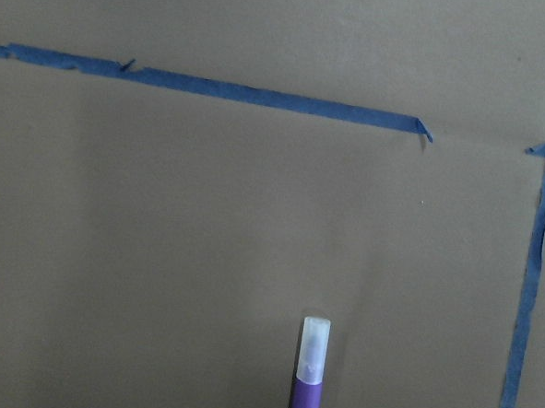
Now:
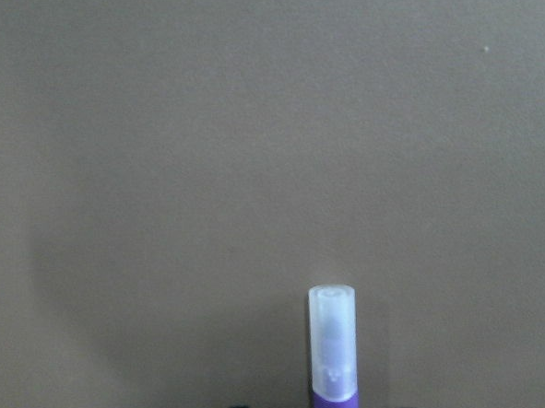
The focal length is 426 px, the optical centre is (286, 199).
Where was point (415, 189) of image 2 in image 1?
[373, 270]
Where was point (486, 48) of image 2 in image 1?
[422, 201]
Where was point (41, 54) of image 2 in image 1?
[181, 158]
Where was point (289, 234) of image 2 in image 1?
[298, 283]
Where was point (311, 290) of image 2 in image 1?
[306, 317]
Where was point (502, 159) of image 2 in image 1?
[422, 262]
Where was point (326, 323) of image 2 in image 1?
[312, 338]
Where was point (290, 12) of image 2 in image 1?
[322, 163]
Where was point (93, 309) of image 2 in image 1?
[175, 308]
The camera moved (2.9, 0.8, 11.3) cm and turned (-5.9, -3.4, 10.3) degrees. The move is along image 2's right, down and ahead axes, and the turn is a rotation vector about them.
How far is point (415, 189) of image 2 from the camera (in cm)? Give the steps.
In image 1: (373, 270)
Lens distortion: small
Without the rotation = (373, 270) rotated by (5.9, 3.4, -10.3) degrees = (406, 207)
Disparity in y = 207 − 189 = 18 px
Pixels from centre = 207 − 199 = 8 px
Depth = (focal length × move down − pixels from centre × move ahead) ÷ disparity = (426 × 0.8 − 8 × 11.3) ÷ 18 = (340.8 − 90.4) ÷ 18 = 250.4 ÷ 18 = 13.9 cm
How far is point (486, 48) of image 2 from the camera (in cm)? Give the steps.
In image 1: (422, 201)
Lens distortion: small
Without the rotation = (422, 201) rotated by (5.9, 3.4, -10.3) degrees = (446, 129)
Disparity in y = 129 − 48 = 81 px
Pixels from centre = 129 − 199 = -70 px
Depth = (focal length × move down − pixels from centre × move ahead) ÷ disparity = (426 × 0.8 − (-70) × 11.3) ÷ 81 = (340.8 − (-791)) ÷ 81 = 1131.8 ÷ 81 = 14.0 cm
